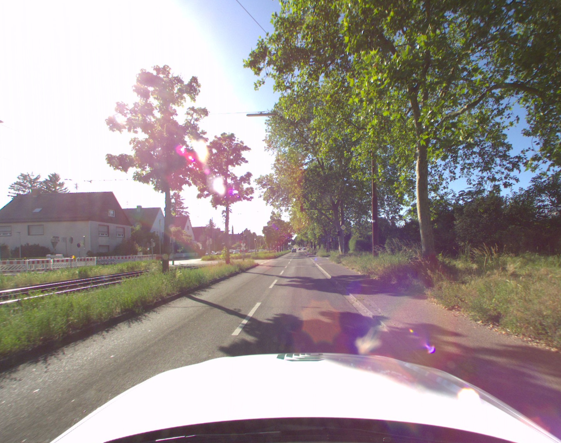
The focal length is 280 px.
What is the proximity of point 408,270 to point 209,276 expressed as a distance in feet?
28.1

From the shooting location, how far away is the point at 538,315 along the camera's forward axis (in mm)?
3679

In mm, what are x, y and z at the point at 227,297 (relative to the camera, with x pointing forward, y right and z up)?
(8797, -1630, -2366)

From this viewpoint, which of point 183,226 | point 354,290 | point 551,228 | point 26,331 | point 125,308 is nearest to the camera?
point 26,331

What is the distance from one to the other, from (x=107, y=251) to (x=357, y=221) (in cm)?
3953

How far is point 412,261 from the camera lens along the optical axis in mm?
8400

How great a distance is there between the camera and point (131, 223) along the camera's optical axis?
6104 centimetres

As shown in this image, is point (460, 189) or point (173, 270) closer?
point (173, 270)

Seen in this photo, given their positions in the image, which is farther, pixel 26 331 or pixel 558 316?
pixel 26 331

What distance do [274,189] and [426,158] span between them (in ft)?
83.8

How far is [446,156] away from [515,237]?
498 inches

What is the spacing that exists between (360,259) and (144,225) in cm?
5458

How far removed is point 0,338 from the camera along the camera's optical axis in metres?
4.11

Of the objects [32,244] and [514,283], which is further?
[32,244]

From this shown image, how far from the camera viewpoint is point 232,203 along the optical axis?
22.3 m

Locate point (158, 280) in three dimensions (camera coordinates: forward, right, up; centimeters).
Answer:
(907, -385, -186)

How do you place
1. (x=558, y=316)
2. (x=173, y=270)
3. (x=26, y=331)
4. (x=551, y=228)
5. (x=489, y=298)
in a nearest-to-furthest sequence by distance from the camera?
(x=558, y=316) → (x=26, y=331) → (x=489, y=298) → (x=173, y=270) → (x=551, y=228)

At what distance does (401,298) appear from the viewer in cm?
728

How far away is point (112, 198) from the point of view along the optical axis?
48.8 m

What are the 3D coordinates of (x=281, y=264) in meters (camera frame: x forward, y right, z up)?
(26.12, 0.18, -4.00)

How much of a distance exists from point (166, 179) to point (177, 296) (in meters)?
4.84

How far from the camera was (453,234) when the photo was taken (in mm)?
17462

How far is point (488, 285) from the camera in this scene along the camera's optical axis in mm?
5165
